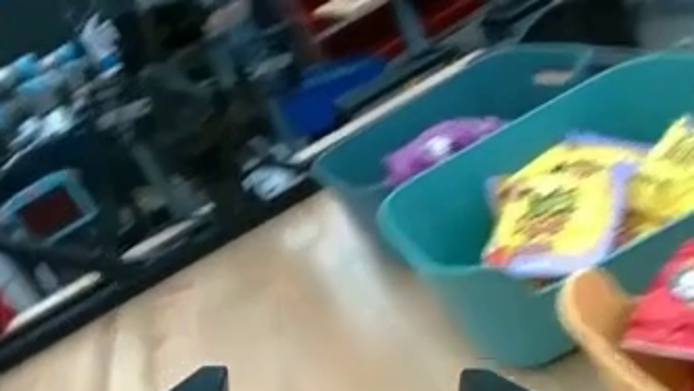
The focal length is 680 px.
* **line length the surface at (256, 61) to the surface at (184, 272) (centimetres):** 26.3
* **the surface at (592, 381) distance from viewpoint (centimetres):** 33.8
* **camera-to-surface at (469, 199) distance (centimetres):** 45.8
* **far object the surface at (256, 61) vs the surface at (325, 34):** surface at (325, 34)
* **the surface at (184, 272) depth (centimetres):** 73.8
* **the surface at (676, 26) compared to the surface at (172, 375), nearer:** surface at (172, 375)
